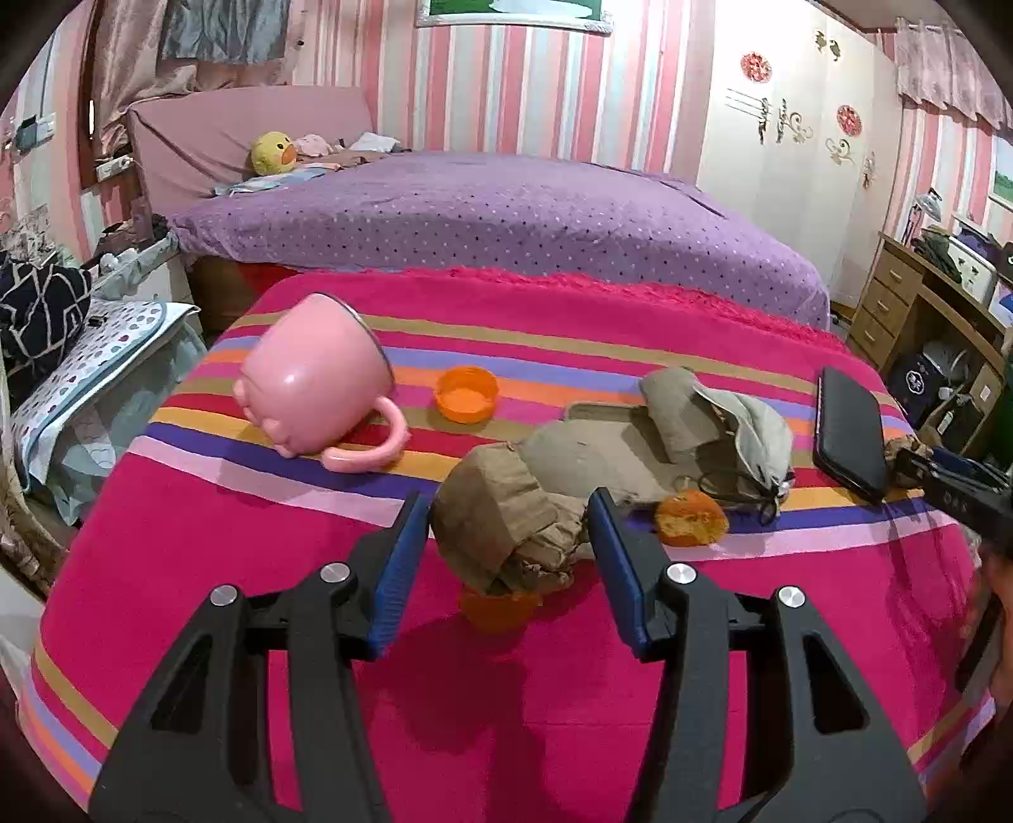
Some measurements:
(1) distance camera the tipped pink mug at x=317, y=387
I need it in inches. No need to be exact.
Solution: 7 in
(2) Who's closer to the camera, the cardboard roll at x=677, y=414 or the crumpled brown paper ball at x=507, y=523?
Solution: the crumpled brown paper ball
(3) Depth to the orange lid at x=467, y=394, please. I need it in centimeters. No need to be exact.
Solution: 25 cm
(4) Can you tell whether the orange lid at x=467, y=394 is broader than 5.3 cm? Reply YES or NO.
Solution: NO
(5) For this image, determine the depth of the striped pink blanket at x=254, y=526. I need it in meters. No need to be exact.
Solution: 0.16 m
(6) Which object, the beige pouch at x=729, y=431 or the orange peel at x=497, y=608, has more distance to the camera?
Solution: the beige pouch
